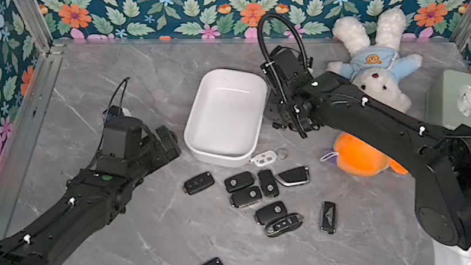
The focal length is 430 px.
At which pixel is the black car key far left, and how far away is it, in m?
(192, 185), 0.941 m
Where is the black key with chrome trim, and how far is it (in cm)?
(282, 226), 87.5 cm
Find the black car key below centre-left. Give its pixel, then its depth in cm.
(249, 195), 92.6 cm
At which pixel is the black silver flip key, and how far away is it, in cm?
(291, 177), 95.8 cm
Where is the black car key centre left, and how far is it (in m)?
(244, 179), 0.951 m
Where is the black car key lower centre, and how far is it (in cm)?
(268, 213), 90.7 cm
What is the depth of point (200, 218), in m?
0.907
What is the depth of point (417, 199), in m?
0.552
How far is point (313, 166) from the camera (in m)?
0.980
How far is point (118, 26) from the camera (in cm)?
122.8
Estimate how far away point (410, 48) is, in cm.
121.4
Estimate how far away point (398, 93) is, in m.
1.023
